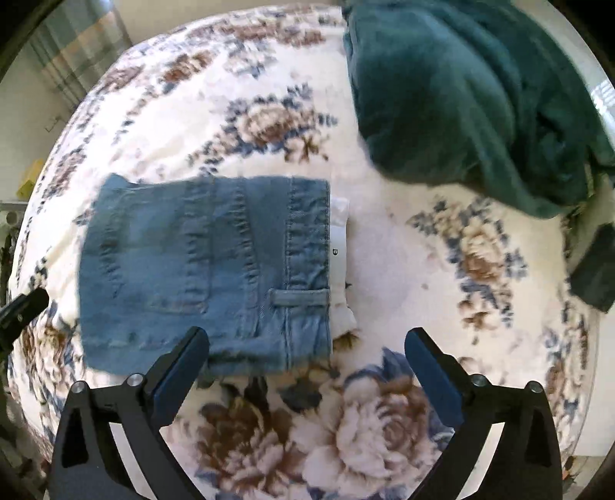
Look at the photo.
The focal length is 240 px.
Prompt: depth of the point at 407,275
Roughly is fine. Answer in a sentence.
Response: Its depth is about 0.35 metres.

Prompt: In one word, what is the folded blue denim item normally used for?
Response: Wearing

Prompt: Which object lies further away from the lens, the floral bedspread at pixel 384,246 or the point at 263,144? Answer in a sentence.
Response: I think the point at 263,144.

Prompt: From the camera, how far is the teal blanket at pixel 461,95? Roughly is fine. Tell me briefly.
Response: Estimated at 0.23 metres.

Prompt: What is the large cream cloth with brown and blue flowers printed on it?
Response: It is a floral bedspread.

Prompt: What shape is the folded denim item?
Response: Roughly rectangular

